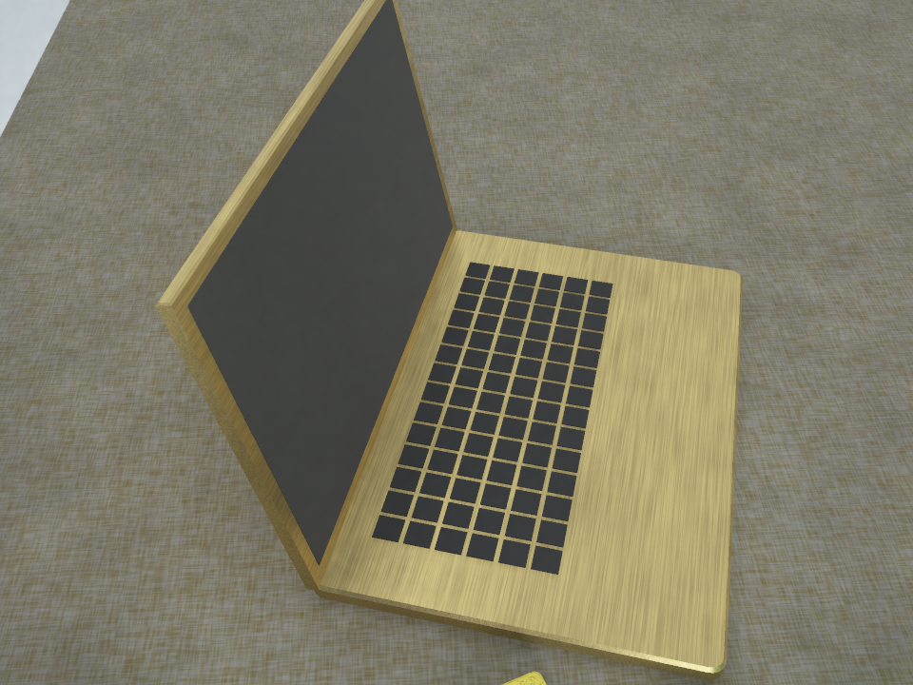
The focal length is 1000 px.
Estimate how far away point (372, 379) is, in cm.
63.7
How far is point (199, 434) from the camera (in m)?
0.66
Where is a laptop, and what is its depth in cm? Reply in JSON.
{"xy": [464, 388], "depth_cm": 67.4}
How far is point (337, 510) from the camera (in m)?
0.59
